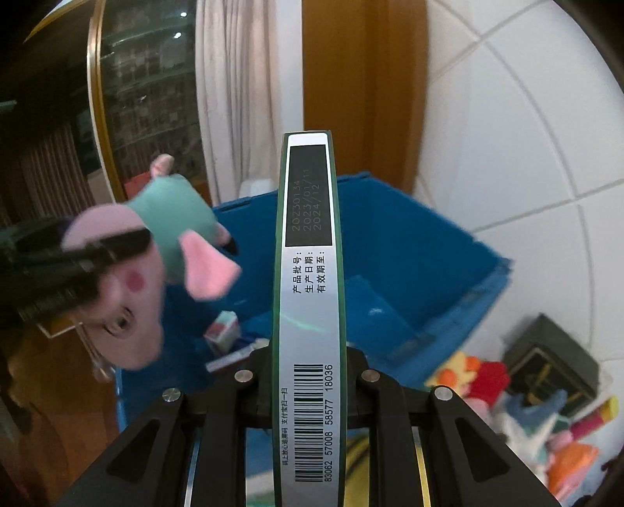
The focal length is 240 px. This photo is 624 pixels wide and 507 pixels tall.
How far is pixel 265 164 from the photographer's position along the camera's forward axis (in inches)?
54.57

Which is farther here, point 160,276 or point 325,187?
point 160,276

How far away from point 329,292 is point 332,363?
0.023 metres

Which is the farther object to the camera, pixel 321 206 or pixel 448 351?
pixel 448 351

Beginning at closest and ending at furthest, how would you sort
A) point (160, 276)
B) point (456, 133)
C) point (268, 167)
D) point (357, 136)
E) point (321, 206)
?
point (321, 206) → point (160, 276) → point (456, 133) → point (357, 136) → point (268, 167)

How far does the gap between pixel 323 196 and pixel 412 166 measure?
1.941 ft

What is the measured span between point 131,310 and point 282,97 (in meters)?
1.323

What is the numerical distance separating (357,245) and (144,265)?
56.4 centimetres

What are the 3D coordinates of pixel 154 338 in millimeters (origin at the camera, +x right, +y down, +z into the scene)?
(-120, 56, 155)

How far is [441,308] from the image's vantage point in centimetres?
46.3

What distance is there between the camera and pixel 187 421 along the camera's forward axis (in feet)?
0.205

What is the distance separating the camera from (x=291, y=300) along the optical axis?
0.077m

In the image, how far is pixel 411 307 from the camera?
1.808 feet

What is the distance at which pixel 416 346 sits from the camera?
0.201 metres

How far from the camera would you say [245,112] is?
1.111 meters

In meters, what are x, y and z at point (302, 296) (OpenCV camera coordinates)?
(-0.002, 0.009, 0.077)

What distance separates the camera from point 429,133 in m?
0.522
